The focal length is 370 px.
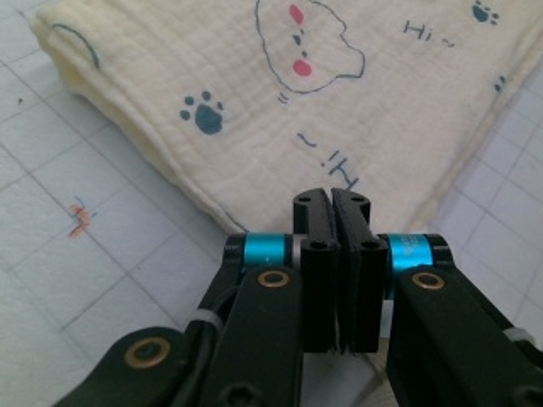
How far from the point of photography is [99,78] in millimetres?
119

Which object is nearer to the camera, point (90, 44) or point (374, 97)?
point (90, 44)

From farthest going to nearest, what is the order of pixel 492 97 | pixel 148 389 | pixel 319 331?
pixel 492 97, pixel 319 331, pixel 148 389

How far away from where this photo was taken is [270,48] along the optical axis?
14.5cm

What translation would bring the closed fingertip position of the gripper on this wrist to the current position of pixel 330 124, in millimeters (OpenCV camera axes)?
(6, -36, 27)

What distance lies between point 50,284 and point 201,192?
4.7 cm

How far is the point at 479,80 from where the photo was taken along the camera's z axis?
0.541 feet

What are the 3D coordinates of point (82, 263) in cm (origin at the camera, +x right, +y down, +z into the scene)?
(-5.2, 1.7, 10.4)

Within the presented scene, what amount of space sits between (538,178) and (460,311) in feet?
0.372

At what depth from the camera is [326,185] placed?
12.2cm

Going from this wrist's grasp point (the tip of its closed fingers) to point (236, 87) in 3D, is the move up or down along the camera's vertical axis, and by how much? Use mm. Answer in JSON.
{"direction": "up", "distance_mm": 48}

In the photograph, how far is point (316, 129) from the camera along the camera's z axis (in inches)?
5.39

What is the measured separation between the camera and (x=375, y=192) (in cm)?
12.7

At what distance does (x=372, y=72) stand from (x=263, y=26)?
0.161 feet

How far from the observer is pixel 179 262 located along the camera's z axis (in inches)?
4.21

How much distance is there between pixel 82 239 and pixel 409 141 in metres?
0.119

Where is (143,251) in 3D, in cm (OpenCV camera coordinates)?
(-3.7, 1.4, 10.7)

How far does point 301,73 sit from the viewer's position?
0.480 ft

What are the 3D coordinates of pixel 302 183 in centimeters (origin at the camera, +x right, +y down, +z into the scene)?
(1.1, -0.7, 12.5)

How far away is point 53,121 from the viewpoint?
0.129 metres

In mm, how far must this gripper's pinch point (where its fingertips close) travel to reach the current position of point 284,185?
21

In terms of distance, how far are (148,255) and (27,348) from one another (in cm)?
3.5

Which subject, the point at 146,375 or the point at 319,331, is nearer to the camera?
the point at 146,375

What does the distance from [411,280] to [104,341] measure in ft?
0.249

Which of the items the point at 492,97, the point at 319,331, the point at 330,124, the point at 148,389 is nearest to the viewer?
the point at 148,389

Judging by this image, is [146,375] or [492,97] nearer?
[146,375]

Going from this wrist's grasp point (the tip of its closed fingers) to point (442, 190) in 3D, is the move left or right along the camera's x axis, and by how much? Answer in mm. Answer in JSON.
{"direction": "right", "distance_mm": 45}
